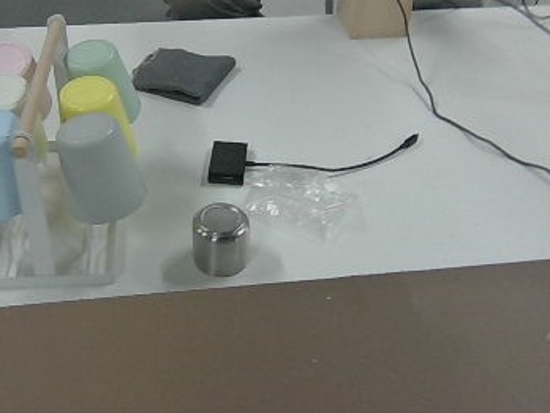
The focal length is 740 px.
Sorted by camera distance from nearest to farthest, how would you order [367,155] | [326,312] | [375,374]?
[375,374], [326,312], [367,155]

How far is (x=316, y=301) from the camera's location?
1.879 ft

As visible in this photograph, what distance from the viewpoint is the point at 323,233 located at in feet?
2.581

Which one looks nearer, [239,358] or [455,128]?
[239,358]

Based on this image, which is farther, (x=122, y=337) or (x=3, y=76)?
(x=3, y=76)

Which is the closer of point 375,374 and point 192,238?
point 375,374

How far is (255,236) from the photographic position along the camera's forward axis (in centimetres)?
77.6

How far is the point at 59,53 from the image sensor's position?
0.743m

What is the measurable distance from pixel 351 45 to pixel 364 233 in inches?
17.21

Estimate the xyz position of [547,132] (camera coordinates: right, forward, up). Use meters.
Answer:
(0.350, 0.961, 0.096)

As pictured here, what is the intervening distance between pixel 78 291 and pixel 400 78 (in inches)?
22.47

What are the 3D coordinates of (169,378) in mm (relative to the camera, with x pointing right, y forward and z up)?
(-72, 511, -117)

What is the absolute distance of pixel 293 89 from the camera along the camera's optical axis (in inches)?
39.85

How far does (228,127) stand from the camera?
93.0cm

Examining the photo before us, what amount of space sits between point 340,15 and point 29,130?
2.274ft

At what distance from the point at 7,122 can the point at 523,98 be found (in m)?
0.701

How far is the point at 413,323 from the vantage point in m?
0.562

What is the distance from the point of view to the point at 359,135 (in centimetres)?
93.3

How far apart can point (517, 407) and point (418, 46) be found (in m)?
0.729

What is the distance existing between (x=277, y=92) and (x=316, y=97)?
0.180ft

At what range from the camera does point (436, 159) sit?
2.958 feet

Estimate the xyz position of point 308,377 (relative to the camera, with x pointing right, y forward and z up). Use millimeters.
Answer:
(23, 520, -117)

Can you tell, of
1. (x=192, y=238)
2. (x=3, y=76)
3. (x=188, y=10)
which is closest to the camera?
(x=3, y=76)
